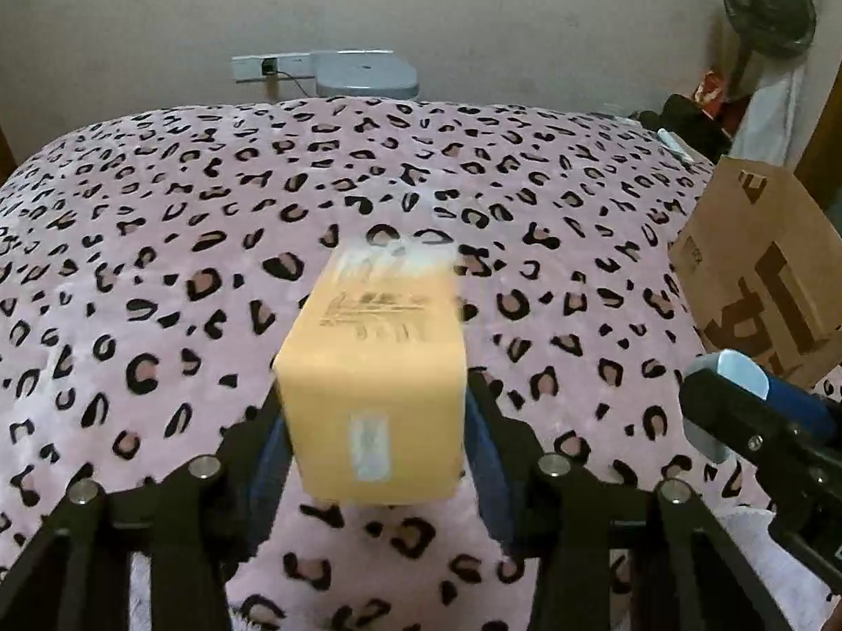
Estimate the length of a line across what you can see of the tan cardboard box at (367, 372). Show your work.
Physical span ~ 4.5 cm
Endpoints: (274, 372), (466, 372)
Span in the image = 466 - 274 = 192 px
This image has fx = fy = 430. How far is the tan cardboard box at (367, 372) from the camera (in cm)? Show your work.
Distance = focal length * physical span / span in the image = 430 * 4.5 / 192 = 10.1 cm
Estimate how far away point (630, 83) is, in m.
1.22
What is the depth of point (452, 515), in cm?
25.9
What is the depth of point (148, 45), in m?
1.10
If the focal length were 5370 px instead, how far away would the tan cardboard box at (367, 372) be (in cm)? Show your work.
Distance = focal length * physical span / span in the image = 5370 * 4.5 / 192 = 125.9 cm
